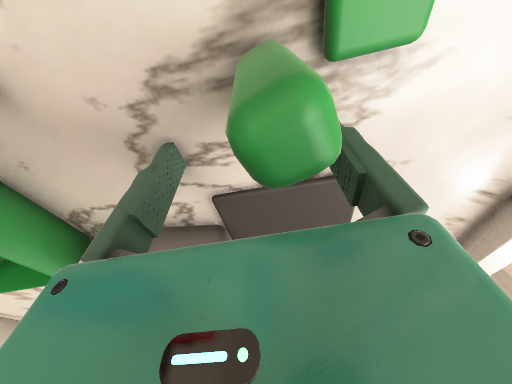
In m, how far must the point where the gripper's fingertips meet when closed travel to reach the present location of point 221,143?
0.018

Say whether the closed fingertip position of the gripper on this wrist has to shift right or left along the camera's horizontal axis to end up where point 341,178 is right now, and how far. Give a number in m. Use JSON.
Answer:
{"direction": "right", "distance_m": 0.054}

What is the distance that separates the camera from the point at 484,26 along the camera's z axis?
0.100 m

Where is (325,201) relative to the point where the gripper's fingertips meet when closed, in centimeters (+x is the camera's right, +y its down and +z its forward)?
(7.7, 4.9, 4.0)

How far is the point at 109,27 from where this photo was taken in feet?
0.310

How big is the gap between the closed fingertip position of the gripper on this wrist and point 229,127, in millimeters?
97

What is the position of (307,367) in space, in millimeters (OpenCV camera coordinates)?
(9, 29, 31)

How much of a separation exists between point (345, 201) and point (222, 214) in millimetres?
123

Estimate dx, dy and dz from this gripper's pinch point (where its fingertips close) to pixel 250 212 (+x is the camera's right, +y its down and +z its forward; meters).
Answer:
(0.003, 0.060, 0.047)

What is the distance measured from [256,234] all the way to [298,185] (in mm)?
83

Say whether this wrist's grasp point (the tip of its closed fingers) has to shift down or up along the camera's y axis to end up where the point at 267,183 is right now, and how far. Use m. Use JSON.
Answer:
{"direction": "down", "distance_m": 0.037}

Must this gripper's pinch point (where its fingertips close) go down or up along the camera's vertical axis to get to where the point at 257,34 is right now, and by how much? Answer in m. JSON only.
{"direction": "up", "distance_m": 0.045}

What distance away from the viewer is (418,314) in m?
0.033

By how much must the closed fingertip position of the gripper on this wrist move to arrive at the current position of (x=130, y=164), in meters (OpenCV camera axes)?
(-0.094, 0.017, 0.011)

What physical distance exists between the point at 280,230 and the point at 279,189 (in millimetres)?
64

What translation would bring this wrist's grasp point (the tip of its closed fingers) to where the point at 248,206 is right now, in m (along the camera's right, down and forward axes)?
(0.001, 0.053, 0.041)

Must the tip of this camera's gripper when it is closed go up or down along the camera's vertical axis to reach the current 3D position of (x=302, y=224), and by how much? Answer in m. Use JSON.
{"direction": "down", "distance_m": 0.075}

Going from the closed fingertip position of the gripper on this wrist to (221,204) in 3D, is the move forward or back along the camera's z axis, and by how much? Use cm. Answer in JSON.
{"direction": "forward", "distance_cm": 3.7}

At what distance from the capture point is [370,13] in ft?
0.279

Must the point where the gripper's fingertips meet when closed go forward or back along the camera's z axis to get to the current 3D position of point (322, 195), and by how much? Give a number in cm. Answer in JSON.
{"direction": "forward", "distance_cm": 3.4}
